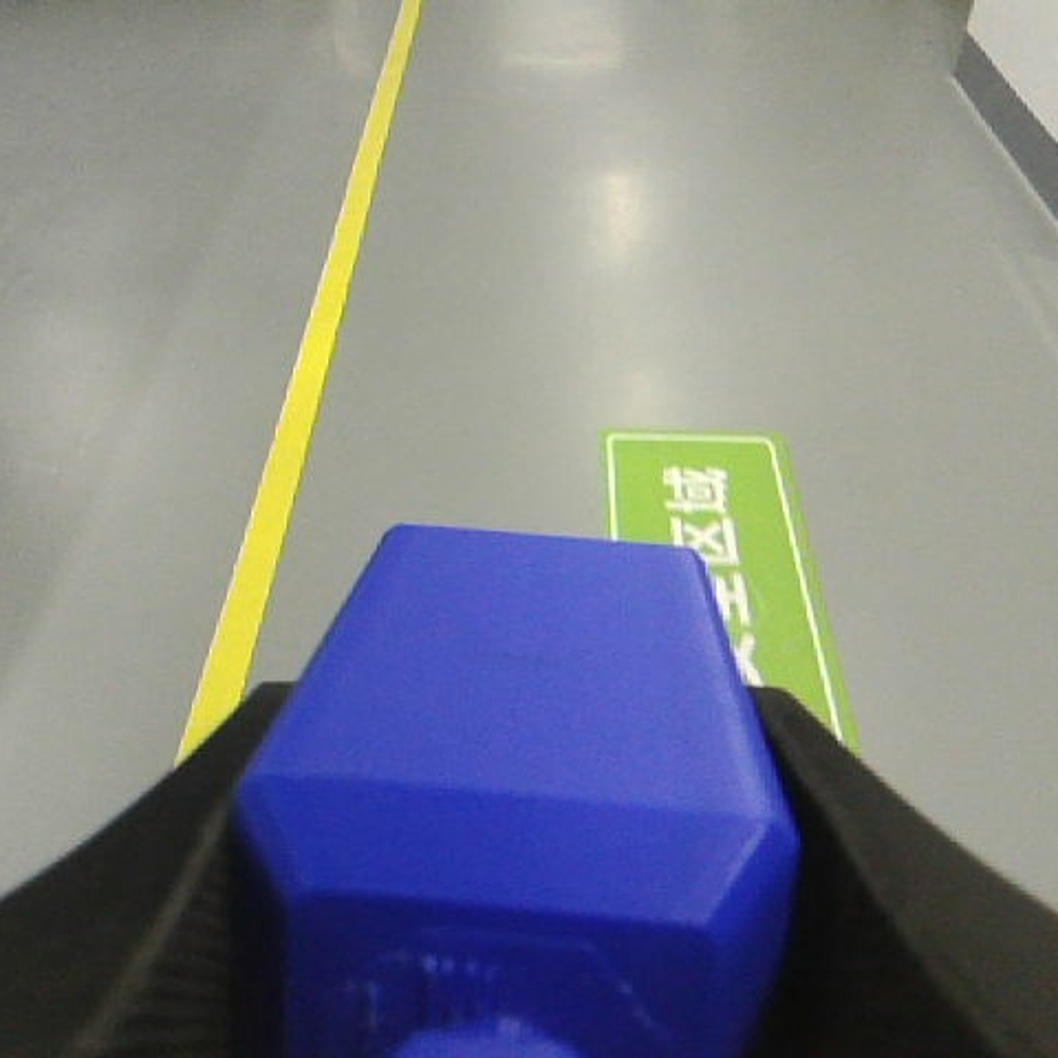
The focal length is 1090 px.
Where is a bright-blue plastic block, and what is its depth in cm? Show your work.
Pixel: (510, 810)
Edges: (236, 792), (781, 792)
Apparent size = 781 - 236 = 545 px
True size ≈ 4.7 cm
Distance = focal length * true size / apparent size = 1090 * 4.7 / 545 = 9.4 cm
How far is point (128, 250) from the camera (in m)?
2.112
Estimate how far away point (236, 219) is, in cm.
221.9
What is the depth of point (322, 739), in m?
0.099
